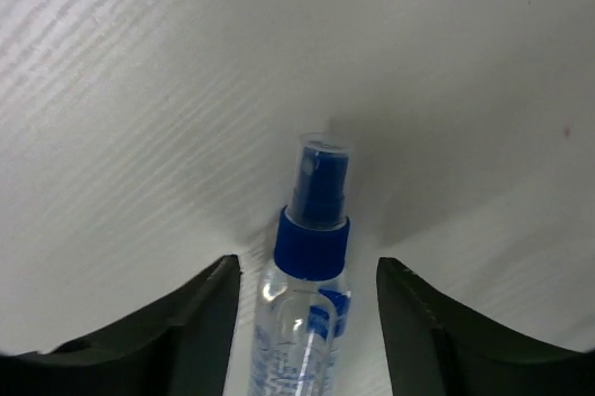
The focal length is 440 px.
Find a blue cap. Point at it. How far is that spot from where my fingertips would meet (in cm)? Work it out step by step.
Where the fingertips would meet: at (307, 266), depth ≈ 14.9 cm
Blue cap: at (312, 248), depth ≈ 12.7 cm
Ahead = object depth − fingertip depth = 12.7 − 14.9 = -2.2 cm
Right of the fingertips ≈ 0.2 cm
Down from the fingertips ≈ -0.8 cm
Distance = √(ahead² + right² + down²) = √((-2.2)² + 0.2² + (-0.8)²) = 2.3 cm
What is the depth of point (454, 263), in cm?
15.7
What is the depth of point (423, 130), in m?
0.137
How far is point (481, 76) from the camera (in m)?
0.130
